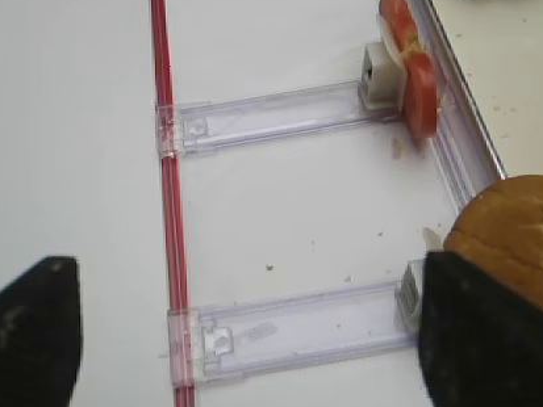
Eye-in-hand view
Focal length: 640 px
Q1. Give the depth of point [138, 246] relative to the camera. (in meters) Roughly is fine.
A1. I'd estimate 0.37 m.

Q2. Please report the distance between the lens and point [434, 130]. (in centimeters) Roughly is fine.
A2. I'd estimate 36 cm.

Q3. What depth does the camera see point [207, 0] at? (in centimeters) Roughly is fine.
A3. 47 cm.

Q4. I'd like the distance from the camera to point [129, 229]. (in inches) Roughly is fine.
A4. Approximately 15 in.

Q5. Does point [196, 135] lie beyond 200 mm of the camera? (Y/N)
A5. Y

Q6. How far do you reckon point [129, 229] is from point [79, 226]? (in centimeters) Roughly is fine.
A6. I get 3 cm.

